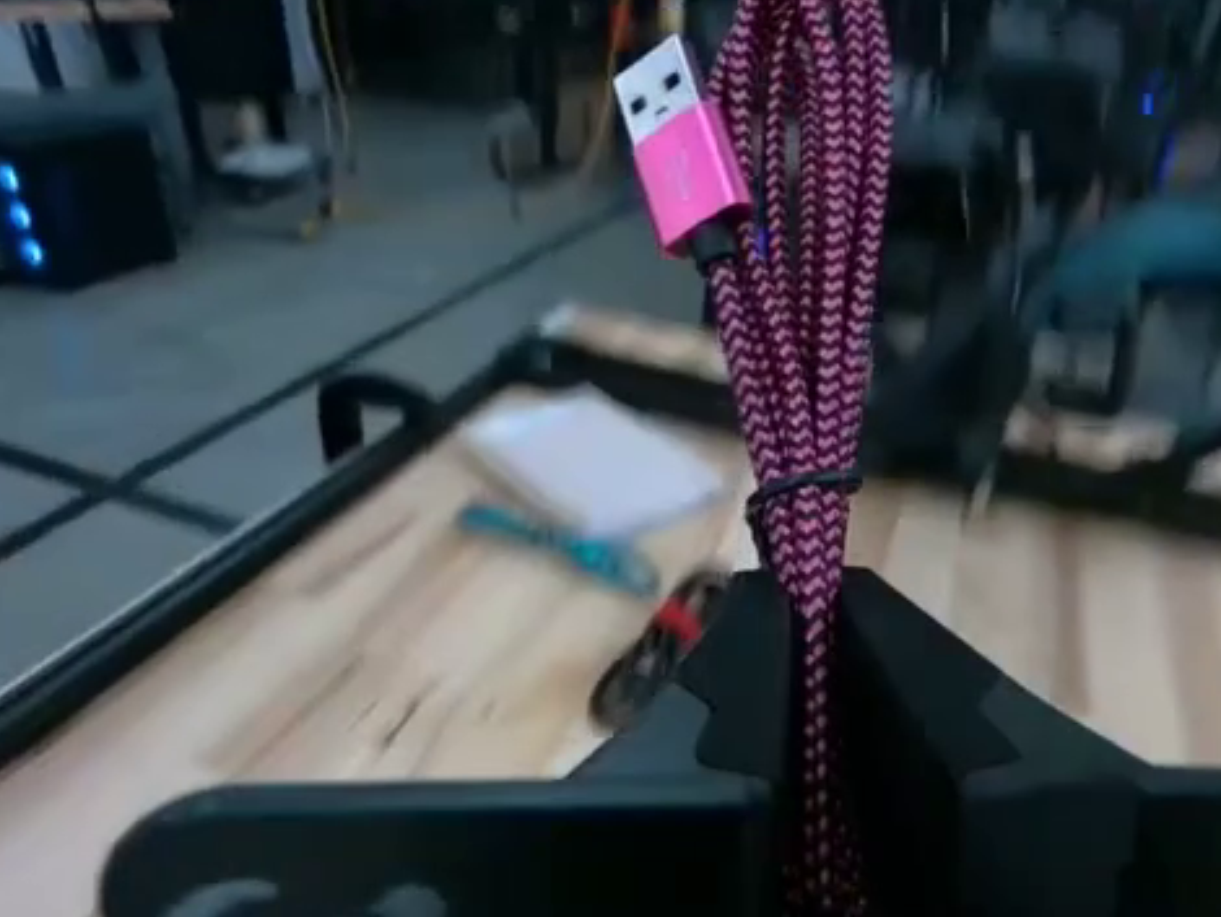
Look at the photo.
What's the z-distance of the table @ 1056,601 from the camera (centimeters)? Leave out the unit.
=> 56.6
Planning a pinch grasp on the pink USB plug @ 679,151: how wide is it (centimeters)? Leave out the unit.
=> 1.3
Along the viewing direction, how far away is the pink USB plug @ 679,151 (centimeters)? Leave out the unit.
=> 10.7
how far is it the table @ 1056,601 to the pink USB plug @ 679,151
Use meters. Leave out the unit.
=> 0.529
